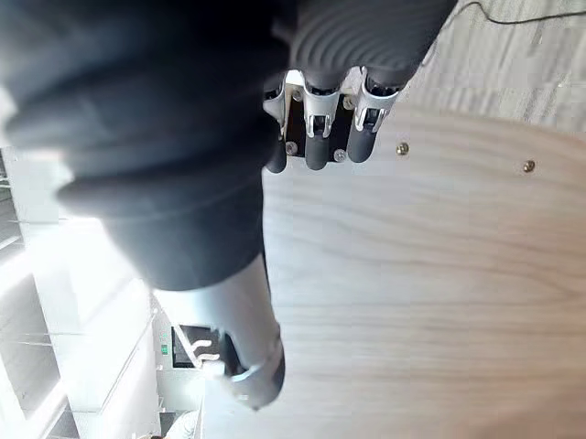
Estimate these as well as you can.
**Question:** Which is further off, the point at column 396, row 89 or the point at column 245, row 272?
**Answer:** the point at column 396, row 89

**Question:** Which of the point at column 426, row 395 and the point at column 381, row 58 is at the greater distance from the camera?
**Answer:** the point at column 426, row 395

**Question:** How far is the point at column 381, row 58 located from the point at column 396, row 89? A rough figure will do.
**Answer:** 0.05 meters

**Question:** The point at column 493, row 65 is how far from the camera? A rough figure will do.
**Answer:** 0.18 meters

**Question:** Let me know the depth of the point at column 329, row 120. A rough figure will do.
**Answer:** 0.13 meters

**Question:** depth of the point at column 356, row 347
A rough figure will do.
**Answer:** 0.24 meters

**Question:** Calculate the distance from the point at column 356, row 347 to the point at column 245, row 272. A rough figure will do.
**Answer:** 0.21 meters

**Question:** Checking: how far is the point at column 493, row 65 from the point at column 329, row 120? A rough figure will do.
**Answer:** 0.13 meters

